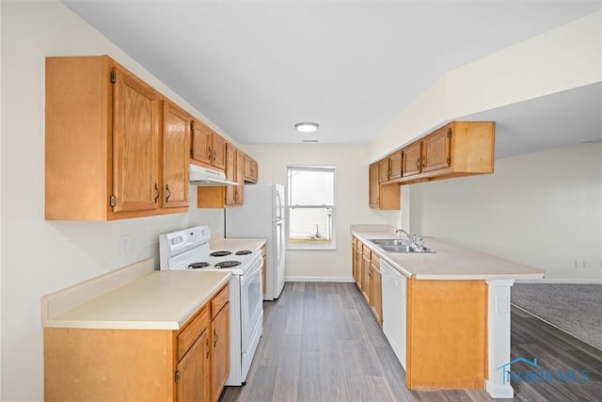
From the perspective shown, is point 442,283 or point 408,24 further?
point 442,283

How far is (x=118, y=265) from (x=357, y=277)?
338 centimetres

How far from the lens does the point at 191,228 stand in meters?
2.80

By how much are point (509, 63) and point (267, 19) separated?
5.05 feet

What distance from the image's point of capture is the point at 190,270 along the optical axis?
7.41 ft

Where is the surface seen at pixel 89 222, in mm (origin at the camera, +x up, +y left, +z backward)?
(-123, 1196, -1589)

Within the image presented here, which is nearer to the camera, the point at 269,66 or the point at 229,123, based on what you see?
the point at 269,66

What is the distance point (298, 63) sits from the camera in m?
1.99

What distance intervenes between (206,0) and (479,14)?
1.39 m

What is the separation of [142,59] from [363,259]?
131 inches

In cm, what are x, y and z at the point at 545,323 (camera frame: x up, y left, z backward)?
(-147, -293, -336)

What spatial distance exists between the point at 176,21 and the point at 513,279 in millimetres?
2794

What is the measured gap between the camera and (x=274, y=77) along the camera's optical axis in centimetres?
223

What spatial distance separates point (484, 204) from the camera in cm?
489

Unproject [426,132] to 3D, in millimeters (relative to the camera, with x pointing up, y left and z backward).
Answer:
(620, -1135, -2535)

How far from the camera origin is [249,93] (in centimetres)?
258

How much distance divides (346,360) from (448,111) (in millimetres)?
2314

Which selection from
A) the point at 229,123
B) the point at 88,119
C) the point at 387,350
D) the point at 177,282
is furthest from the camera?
the point at 229,123

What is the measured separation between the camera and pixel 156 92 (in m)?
1.70

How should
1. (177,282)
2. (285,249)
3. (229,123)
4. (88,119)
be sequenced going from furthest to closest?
1. (285,249)
2. (229,123)
3. (177,282)
4. (88,119)

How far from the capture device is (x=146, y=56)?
194 centimetres

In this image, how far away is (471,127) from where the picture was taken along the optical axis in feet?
7.20

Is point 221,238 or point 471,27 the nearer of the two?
point 471,27
